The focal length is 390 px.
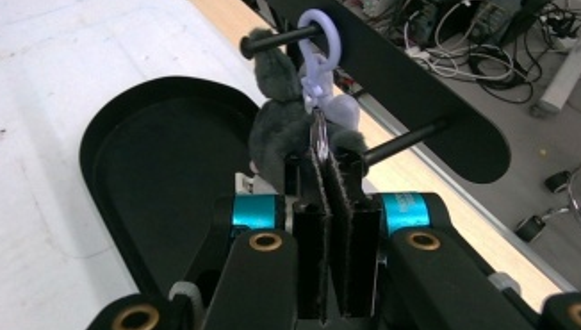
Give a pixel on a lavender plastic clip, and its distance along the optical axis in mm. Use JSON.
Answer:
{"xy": [316, 40], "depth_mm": 173}

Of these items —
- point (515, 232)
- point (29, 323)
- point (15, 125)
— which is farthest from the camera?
point (515, 232)

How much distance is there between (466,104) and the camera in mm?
128

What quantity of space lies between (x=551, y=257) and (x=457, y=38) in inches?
35.84

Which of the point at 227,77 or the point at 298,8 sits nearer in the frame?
the point at 298,8

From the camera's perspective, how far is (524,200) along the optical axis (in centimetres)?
116.1

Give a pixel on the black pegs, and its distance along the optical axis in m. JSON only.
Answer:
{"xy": [282, 38], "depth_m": 0.157}

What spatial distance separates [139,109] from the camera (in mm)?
371

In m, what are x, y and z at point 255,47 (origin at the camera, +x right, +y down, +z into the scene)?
(-0.013, -0.045, 0.149)

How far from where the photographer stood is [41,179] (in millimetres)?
322

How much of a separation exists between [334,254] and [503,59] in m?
1.689

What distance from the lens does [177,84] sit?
36.6cm

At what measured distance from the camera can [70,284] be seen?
273 millimetres

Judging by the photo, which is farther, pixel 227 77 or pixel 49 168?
pixel 227 77

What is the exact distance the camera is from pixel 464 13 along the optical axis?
4.875 ft

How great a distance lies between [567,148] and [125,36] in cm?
139.3

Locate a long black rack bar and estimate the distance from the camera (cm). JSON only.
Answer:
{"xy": [401, 68], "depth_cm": 14.3}

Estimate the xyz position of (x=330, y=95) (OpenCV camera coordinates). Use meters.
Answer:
(0.020, -0.036, 0.199)

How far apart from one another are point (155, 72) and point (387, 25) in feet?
4.399

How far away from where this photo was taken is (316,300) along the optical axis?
0.083 meters
